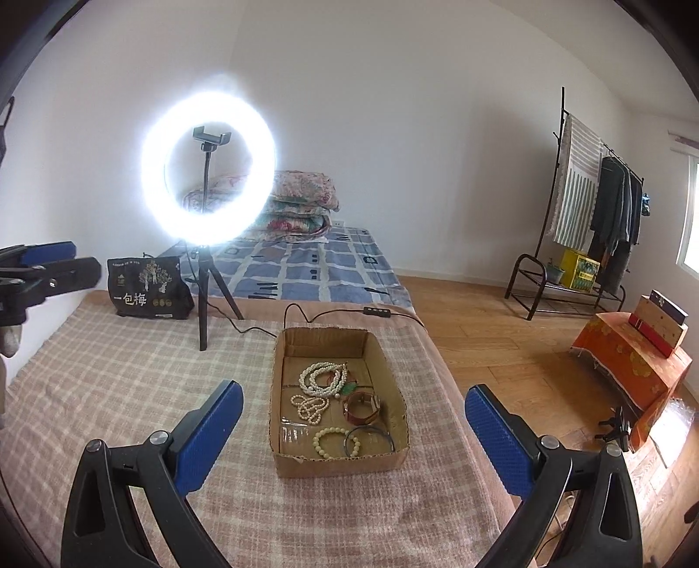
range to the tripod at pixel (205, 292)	0.5 metres
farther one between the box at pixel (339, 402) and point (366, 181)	point (366, 181)
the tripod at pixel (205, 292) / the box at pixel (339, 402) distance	0.3 metres
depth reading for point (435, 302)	1.6 metres
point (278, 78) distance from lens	1.2 metres
